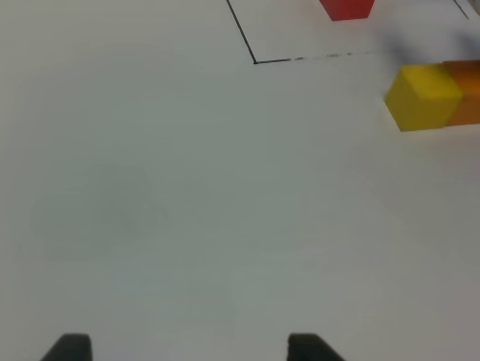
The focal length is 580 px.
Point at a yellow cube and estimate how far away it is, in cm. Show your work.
Position in the image: (422, 95)
Edge pixels: (422, 65), (426, 129)
Span in pixels = sqrt((426 - 422)^2 + (129 - 65)^2) = 64 px
Real span: about 5.4 cm
Depth = focal length * real span / span in pixels = 580 * 5.4 / 64 = 48.9 cm
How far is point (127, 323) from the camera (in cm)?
36.7
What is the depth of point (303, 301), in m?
0.39
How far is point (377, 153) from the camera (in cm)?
48.0
